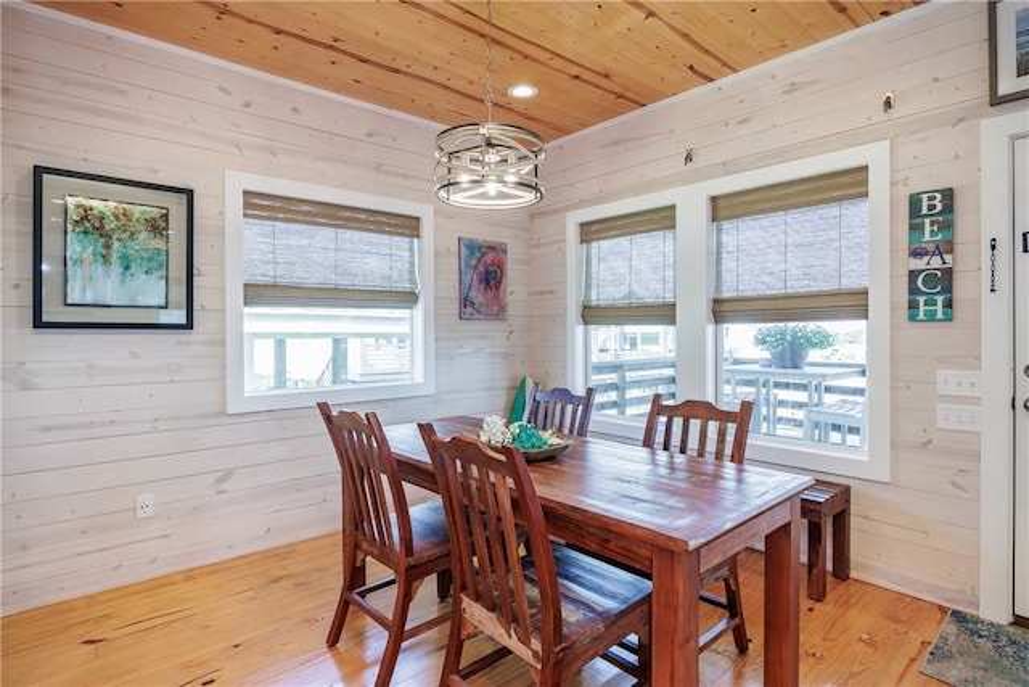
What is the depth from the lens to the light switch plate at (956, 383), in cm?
242.8
